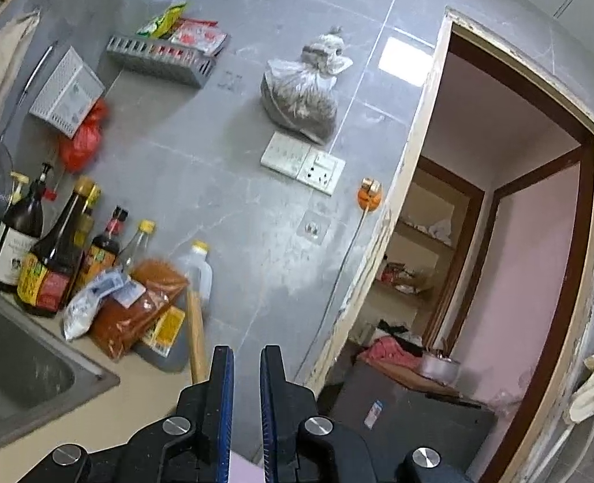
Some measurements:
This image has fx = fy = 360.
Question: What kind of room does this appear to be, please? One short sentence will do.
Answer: It appears to be a kitchen.

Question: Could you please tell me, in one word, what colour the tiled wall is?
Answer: Grey

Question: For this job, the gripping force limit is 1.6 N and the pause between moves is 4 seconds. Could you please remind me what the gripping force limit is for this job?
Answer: 1.6 N

Question: What depth would a depth sensor at the camera report for the steel sink at pixel 56,355? Report lengths in cm. Roughly is fine.
Answer: 42 centimeters

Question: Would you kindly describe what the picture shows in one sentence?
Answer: A gripper's two dark fingers reach into a tilted view of a counter with a sink, bottles and bags against a tiled wall, beside an open doorway.

